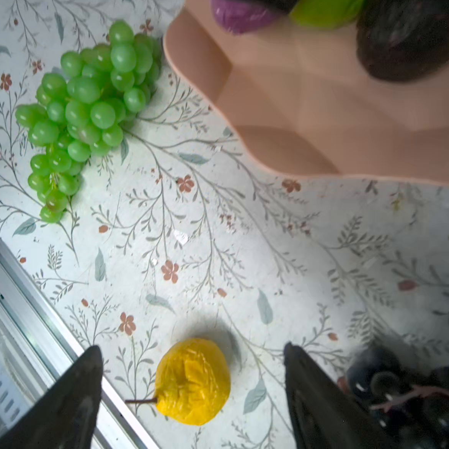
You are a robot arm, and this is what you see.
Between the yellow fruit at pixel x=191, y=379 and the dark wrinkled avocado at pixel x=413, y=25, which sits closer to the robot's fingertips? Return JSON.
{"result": "yellow fruit"}

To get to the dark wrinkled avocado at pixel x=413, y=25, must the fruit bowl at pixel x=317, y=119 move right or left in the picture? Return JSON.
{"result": "right"}

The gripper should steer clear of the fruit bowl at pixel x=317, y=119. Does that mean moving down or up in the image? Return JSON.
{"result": "down"}

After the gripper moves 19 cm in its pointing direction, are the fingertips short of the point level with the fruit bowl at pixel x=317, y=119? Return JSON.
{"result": false}

